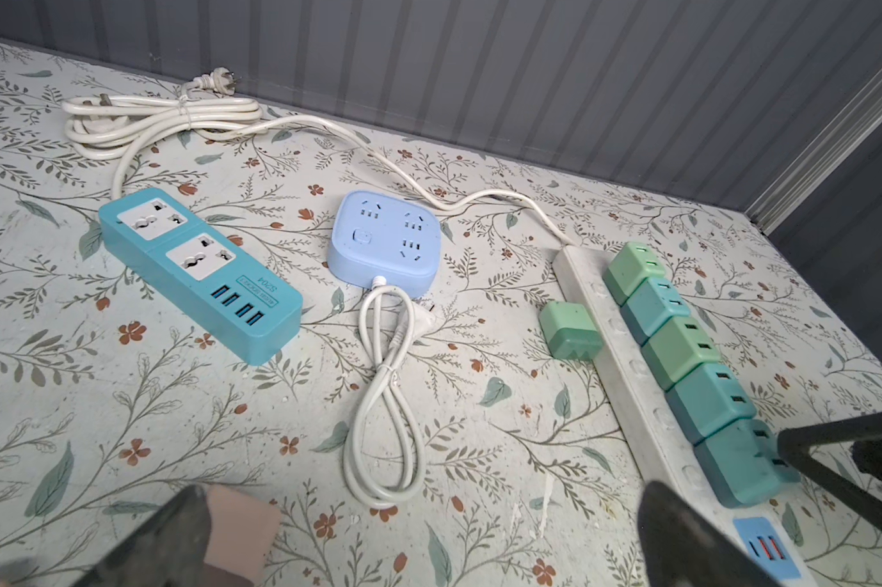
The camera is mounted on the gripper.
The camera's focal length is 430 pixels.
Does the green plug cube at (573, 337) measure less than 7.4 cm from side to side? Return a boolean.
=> true
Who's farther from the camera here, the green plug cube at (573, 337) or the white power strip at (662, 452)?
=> the green plug cube
